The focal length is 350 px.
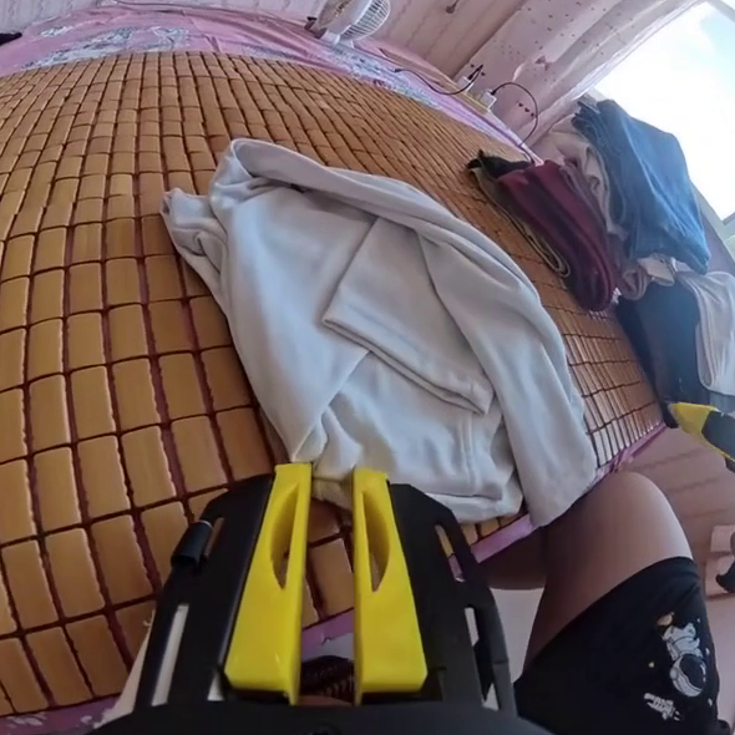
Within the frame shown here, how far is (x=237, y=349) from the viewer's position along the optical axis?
0.569 ft

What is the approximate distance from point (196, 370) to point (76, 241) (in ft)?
0.420

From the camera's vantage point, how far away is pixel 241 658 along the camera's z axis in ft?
0.155

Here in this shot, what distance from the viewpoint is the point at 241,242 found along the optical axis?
0.183 meters

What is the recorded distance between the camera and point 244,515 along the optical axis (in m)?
0.085

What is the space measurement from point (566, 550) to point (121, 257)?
439 millimetres

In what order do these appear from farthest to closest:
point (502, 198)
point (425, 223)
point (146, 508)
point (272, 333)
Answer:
point (502, 198)
point (425, 223)
point (272, 333)
point (146, 508)

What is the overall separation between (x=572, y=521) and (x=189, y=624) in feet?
1.232

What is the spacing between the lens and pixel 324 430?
16.7 cm

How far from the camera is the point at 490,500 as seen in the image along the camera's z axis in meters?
0.203

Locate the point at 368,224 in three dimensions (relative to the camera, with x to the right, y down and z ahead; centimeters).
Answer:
(0.2, -9.9, 24.0)

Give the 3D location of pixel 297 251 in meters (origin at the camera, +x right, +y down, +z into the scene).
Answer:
(-0.041, -0.073, 0.213)

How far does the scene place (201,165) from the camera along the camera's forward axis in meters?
0.256

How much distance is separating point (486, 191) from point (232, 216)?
1.447 ft

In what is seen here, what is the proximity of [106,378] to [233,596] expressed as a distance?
134mm

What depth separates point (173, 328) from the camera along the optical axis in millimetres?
171

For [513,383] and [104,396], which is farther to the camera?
[513,383]

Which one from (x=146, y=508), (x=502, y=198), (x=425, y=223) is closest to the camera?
(x=146, y=508)

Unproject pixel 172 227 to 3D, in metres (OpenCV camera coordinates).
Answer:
(-0.115, -0.093, 0.193)

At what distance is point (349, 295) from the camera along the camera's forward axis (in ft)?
0.682

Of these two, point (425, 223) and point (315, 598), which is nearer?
point (315, 598)

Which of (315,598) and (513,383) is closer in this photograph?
(315,598)

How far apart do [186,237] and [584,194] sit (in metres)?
0.522
